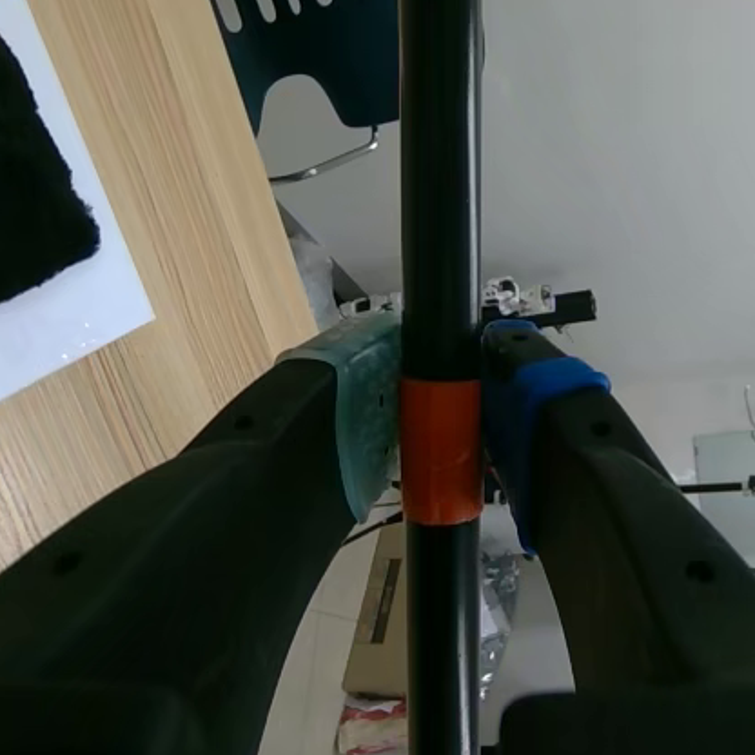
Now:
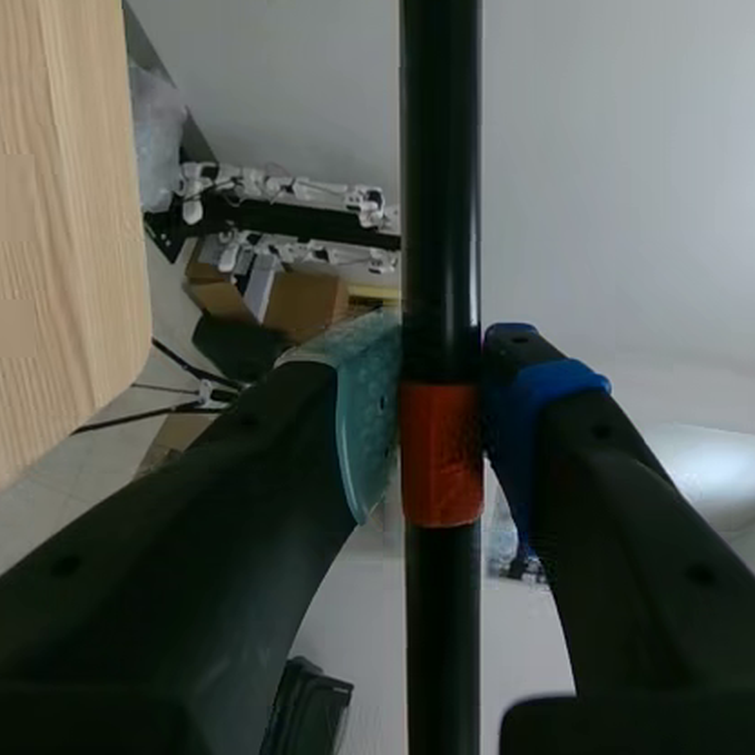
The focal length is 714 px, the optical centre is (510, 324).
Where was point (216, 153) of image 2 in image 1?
[364, 288]
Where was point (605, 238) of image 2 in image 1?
[736, 260]
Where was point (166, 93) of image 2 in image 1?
[311, 251]
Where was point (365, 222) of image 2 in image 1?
[507, 312]
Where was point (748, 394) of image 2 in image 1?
out of view
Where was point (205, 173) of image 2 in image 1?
[360, 308]
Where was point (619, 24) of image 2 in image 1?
[684, 66]
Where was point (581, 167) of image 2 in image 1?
[691, 203]
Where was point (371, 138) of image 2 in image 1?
[492, 236]
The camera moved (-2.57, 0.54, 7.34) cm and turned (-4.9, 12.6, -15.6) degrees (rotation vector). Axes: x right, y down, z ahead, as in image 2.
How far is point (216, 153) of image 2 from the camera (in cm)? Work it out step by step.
In image 1: (364, 288)
Lens distortion: small
With the camera's turn undone = (364, 288) rotated by (4.9, -12.6, 15.6) degrees = (215, 158)
Parallax in y = 158 − 153 = 5 px, too small to triangulate
Depth by eye ≈ 178.2 cm
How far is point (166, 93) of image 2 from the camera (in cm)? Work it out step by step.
In image 1: (311, 251)
Lens distortion: small
With the camera's turn undone = (311, 251) rotated by (4.9, -12.6, 15.6) degrees = (165, 100)
Parallax in y = 100 − 93 = 7 px, too small to triangulate
Depth by eye ≈ 162.2 cm
